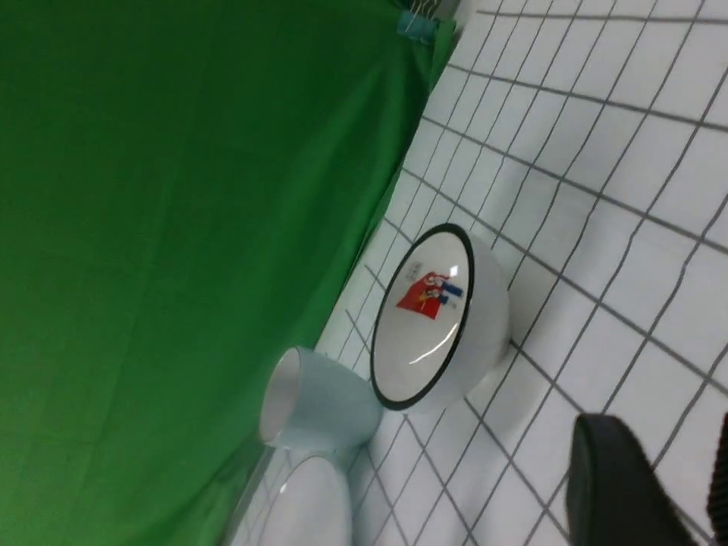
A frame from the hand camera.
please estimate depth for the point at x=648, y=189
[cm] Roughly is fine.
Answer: 33 centimeters
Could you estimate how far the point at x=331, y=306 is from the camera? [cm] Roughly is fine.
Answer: 66 centimeters
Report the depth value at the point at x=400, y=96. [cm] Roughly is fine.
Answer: 60 centimeters
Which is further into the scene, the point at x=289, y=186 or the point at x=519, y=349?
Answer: the point at x=289, y=186
